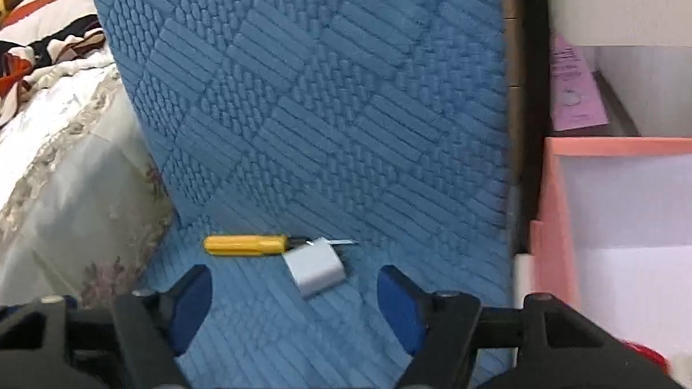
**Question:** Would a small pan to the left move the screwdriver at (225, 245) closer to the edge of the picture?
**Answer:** no

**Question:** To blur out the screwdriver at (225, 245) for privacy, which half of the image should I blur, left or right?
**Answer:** left

